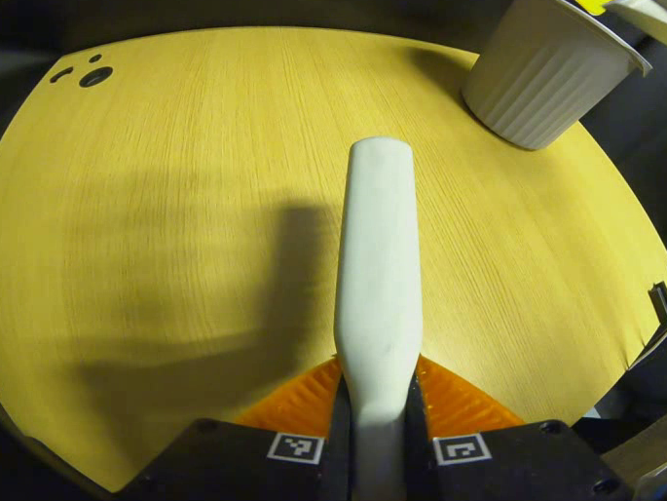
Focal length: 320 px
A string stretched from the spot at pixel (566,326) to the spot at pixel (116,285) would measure 39 centimetres.
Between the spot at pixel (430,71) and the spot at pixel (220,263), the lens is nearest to the spot at pixel (220,263).
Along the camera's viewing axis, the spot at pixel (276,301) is 21 centimetres out.
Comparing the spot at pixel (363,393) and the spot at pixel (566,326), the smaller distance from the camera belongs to the spot at pixel (363,393).
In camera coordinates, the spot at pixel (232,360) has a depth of 19 centimetres.
